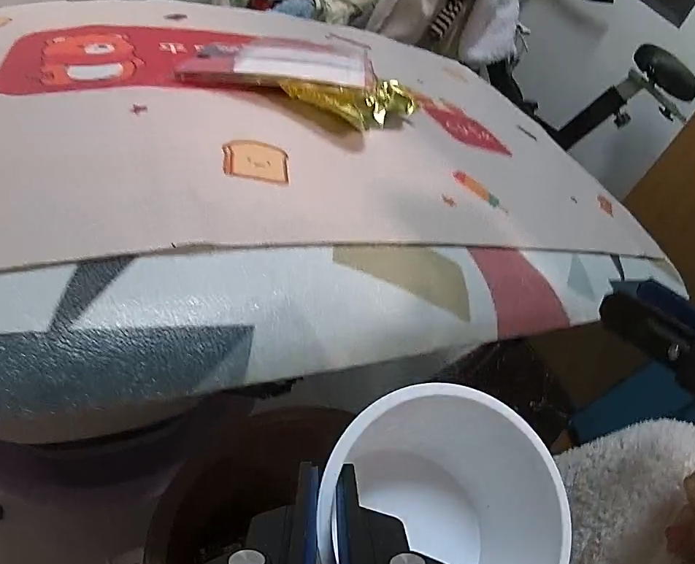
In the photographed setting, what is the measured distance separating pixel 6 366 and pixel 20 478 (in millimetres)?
353

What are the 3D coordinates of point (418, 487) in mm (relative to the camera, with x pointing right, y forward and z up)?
(25, 140, -69)

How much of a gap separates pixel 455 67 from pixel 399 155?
1.594ft

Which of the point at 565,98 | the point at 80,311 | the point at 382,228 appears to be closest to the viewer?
the point at 80,311

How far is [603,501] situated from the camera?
0.27 meters

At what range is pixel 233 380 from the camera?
17.2 cm

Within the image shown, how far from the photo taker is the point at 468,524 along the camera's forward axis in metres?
0.14

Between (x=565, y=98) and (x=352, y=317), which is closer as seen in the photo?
(x=352, y=317)

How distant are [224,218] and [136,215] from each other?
44 millimetres

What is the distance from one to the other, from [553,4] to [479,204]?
147.0 cm

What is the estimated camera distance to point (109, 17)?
0.39 metres

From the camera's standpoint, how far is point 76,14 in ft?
1.25

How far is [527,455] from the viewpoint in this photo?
5.29 inches

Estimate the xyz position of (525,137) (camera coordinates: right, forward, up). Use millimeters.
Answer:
(240, 560, 204)

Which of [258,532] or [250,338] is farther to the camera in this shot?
[250,338]

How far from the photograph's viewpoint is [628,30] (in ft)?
3.62

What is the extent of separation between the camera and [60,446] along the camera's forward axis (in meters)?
0.37

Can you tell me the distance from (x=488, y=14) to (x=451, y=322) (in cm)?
96.5

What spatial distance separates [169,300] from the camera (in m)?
0.17

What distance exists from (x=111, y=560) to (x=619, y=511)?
0.53 m

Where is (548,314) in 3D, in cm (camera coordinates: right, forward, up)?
(14.1, 29.3, -1.8)

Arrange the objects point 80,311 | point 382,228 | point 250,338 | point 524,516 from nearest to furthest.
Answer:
1. point 524,516
2. point 80,311
3. point 250,338
4. point 382,228

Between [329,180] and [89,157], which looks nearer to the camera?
[89,157]
